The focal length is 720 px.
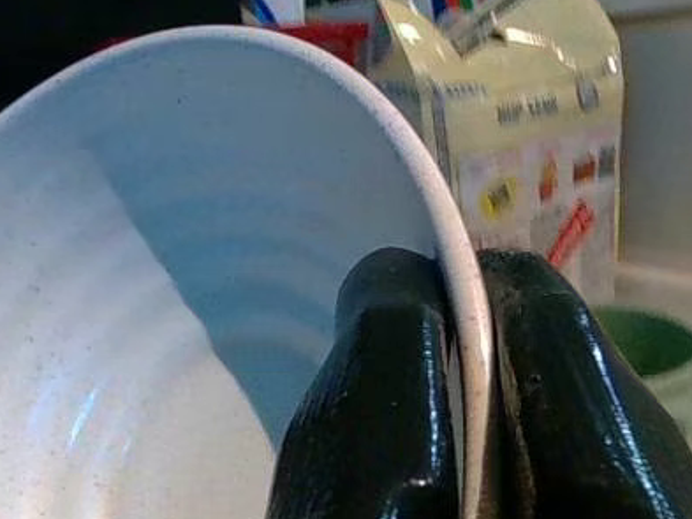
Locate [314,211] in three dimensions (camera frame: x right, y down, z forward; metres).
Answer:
(-0.006, -0.010, 0.141)

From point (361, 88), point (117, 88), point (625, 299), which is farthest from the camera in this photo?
point (625, 299)

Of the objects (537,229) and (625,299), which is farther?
(625,299)

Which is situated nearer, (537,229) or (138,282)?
(138,282)

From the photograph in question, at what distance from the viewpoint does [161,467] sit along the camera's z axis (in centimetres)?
16.0

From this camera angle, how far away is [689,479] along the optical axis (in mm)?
60

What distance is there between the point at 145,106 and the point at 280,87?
0.036 metres

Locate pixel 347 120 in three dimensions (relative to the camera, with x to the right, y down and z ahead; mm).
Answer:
(0, -22, 113)

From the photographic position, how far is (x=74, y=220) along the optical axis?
0.166 metres

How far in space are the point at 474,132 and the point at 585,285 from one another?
0.134m

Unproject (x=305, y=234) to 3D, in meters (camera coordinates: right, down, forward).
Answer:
(-0.008, -0.005, 0.146)

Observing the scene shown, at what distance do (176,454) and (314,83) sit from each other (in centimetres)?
8.9

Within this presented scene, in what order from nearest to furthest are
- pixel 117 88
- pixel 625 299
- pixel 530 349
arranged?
1. pixel 530 349
2. pixel 117 88
3. pixel 625 299

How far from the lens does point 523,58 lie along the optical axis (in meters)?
0.375

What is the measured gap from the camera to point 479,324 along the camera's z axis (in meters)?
0.075

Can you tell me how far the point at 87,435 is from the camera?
0.168 m

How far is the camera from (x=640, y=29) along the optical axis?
424 mm

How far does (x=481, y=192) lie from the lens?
0.352 meters

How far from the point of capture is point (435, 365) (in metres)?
0.069

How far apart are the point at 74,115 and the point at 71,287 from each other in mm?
42

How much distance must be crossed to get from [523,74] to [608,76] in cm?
6.3

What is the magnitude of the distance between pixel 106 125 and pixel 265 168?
0.118ft

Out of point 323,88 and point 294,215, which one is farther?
point 294,215
